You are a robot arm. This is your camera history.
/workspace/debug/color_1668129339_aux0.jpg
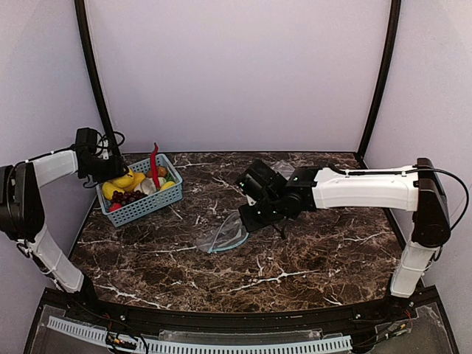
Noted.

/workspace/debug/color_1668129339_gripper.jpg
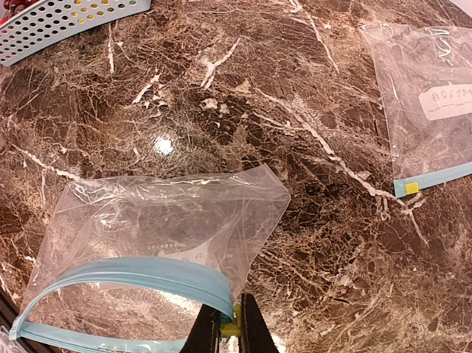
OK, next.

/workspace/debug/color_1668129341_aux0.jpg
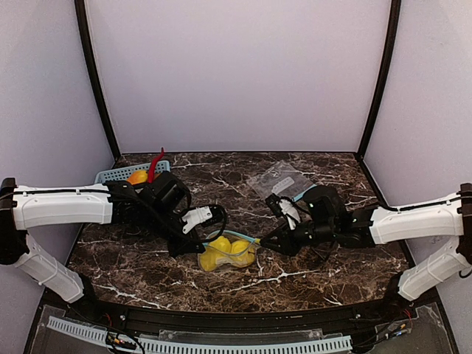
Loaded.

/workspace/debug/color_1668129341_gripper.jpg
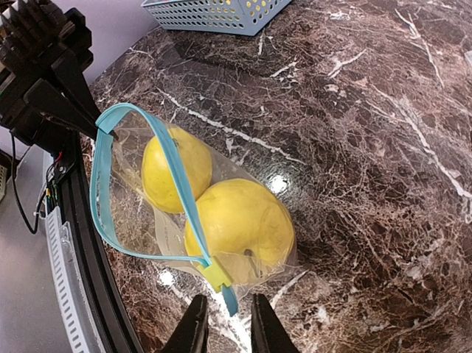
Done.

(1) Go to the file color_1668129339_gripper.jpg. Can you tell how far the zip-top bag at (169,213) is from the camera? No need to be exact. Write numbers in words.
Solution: Two hundred fourteen millimetres.
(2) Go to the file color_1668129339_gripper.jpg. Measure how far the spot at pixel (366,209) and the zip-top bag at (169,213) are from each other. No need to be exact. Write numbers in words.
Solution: One hundred seventy-four millimetres.
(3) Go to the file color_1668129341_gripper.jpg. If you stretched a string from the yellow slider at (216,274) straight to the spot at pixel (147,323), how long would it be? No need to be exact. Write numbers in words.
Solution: One hundred seventy-five millimetres.
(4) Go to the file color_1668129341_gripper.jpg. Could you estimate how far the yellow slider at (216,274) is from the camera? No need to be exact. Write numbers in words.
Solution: One hundred five millimetres.
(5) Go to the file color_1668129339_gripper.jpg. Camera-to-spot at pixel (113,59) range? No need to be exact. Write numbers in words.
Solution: Two hundred forty-eight millimetres.
